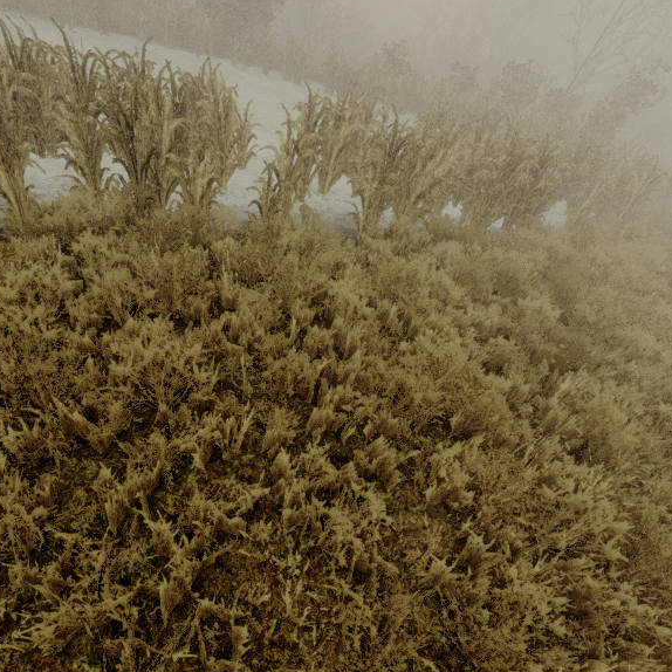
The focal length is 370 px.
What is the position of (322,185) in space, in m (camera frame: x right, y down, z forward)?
(-0.30, -3.19, 8.04)

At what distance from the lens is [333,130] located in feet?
22.9

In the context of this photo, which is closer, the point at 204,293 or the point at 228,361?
the point at 228,361

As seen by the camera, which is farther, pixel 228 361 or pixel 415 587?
pixel 228 361

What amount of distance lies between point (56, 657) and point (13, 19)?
22.4 metres

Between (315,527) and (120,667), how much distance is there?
1.32 meters

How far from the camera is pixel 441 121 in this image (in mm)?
10851

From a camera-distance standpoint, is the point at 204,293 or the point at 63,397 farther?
the point at 204,293

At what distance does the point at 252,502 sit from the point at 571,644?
239 cm

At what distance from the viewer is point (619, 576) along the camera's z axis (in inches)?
111

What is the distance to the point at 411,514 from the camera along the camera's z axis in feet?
10.1

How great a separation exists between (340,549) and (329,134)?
23.8 ft

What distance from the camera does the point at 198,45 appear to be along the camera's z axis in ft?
58.6

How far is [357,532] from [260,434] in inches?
48.4

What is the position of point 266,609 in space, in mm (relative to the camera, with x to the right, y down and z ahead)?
(-446, 1744, 2330)

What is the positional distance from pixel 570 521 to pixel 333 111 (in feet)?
22.8

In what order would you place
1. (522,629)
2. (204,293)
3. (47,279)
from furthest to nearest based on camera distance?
(204,293) → (47,279) → (522,629)

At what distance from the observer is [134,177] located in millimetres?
4932

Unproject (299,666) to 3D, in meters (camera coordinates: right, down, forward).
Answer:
(-0.22, 1.96, 2.16)

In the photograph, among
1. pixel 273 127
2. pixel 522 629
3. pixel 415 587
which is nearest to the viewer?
pixel 522 629

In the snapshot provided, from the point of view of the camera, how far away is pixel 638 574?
9.06ft

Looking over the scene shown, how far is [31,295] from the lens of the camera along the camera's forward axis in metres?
3.42

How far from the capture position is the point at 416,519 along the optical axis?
3056 mm
